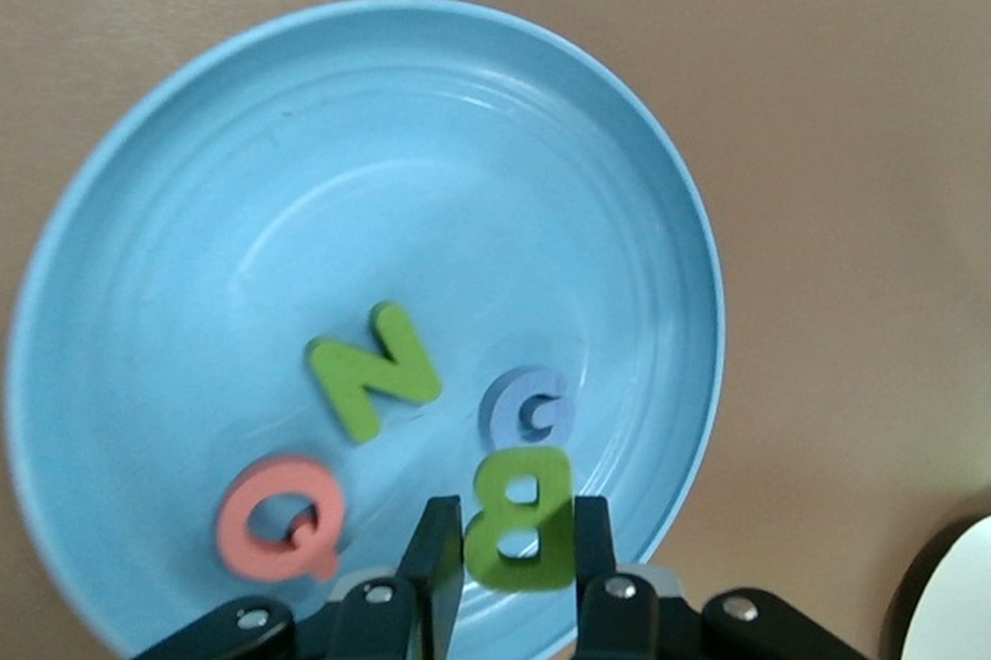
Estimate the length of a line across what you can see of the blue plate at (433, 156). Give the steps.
Real size ≈ 18.9 cm
Edge pixels: (10, 370), (712, 240)
Size in the image = sqrt((712 - 10)^2 + (370 - 240)^2) = 714 px
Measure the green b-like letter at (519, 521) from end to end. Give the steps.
Real size ≈ 3.0 cm
Edge pixels: (519, 449), (519, 590)
Size in the image = 590 - 449 = 141 px
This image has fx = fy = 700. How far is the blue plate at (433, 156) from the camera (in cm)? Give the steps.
Depth = focal length * real size / size in the image = 700 * 18.9 / 714 = 18.5 cm
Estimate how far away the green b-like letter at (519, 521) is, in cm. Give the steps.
Depth = focal length * real size / size in the image = 700 * 3.0 / 141 = 14.9 cm
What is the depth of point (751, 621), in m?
0.105
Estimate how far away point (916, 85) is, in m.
0.323
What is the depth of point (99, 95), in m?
0.167
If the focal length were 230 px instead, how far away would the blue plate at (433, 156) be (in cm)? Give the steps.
Depth = focal length * real size / size in the image = 230 * 18.9 / 714 = 6.1 cm
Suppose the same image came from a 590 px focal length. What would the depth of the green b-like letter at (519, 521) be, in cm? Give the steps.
Depth = focal length * real size / size in the image = 590 * 3.0 / 141 = 12.6 cm
